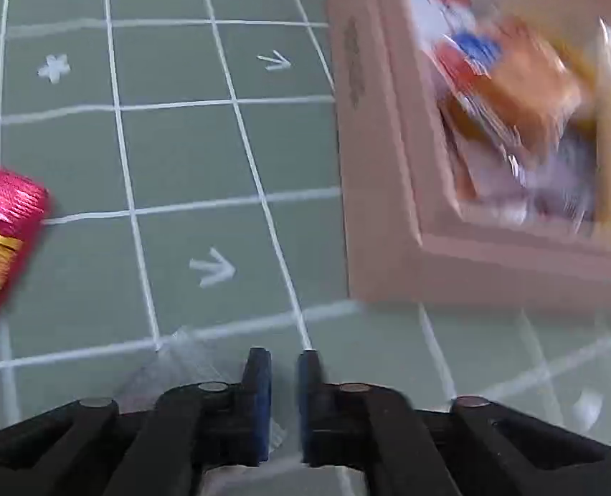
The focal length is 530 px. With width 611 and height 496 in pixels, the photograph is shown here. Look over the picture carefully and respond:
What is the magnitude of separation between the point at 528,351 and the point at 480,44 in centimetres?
12.9

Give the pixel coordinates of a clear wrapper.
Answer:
(176, 360)

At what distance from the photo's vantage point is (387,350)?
0.193 meters

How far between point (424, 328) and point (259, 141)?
0.099m

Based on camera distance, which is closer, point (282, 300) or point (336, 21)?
point (282, 300)

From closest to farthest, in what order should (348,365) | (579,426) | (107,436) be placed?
(107,436)
(348,365)
(579,426)

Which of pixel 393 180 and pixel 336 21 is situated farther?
pixel 336 21

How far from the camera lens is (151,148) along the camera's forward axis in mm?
197

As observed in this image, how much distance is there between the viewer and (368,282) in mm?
187

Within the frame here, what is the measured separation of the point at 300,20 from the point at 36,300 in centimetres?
18.6

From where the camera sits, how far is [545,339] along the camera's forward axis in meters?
0.219

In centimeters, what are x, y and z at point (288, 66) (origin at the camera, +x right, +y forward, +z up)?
(-0.7, 23.9, 8.4)

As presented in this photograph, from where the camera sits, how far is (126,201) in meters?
0.185

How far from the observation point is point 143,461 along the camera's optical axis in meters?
0.070

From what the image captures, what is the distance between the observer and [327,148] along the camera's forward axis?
225 millimetres

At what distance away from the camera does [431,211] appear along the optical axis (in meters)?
0.151

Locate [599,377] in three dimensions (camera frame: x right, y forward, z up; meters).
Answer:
(0.140, 0.221, -0.061)

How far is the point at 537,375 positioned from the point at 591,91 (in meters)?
0.157
